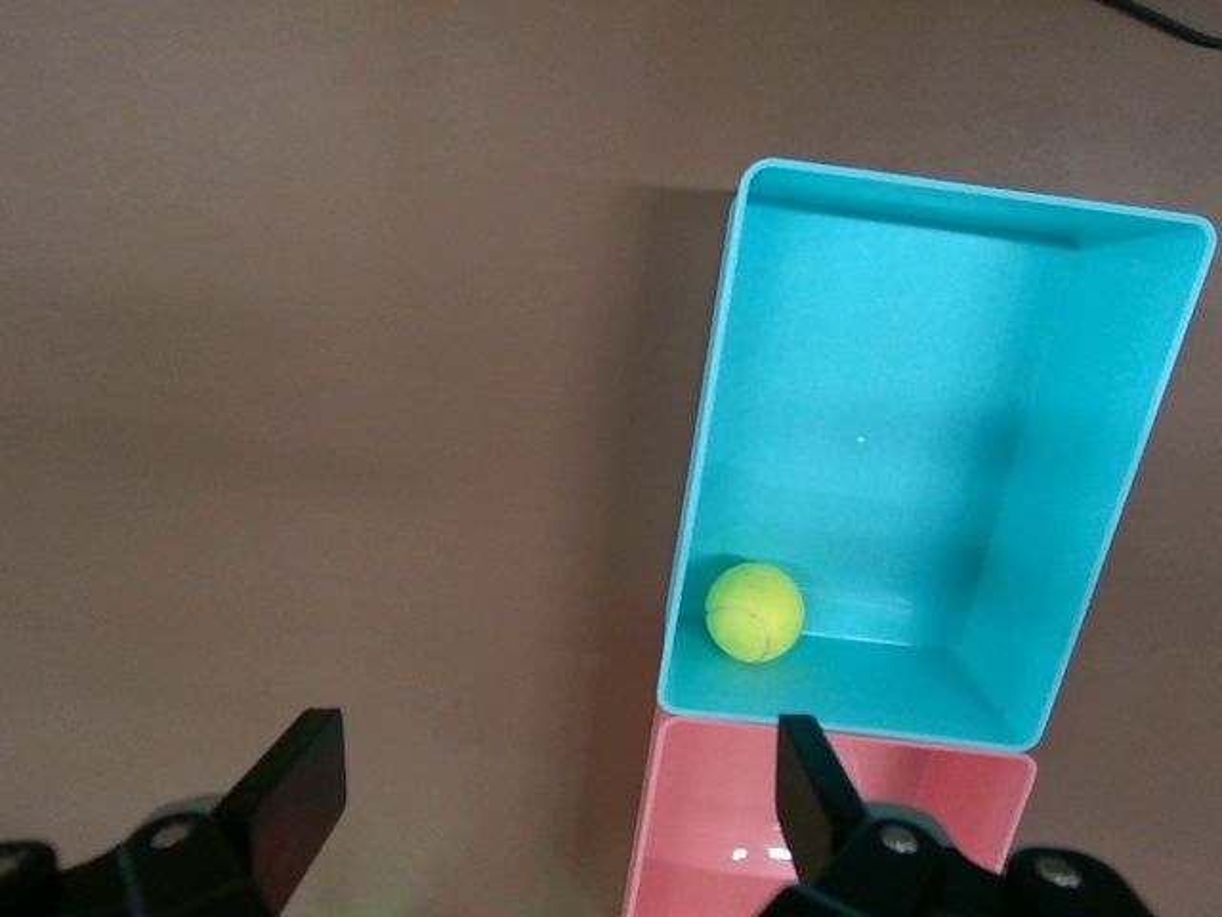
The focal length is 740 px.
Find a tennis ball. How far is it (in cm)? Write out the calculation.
Pixel: (755, 608)
Opposite edges: (719, 647), (790, 577)
Apparent span = √((790 - 719)² + (647 - 577)²) = 100 px
True span ≈ 6.6 cm
Depth = focal length × true span / apparent span = 740 × 6.6 / 100 = 48.8 cm
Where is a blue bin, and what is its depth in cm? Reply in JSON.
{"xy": [697, 461], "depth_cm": 41.4}
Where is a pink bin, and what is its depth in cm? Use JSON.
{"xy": [718, 805], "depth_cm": 58.2}
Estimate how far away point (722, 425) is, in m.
0.497
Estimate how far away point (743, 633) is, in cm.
47.9
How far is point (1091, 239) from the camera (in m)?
0.436
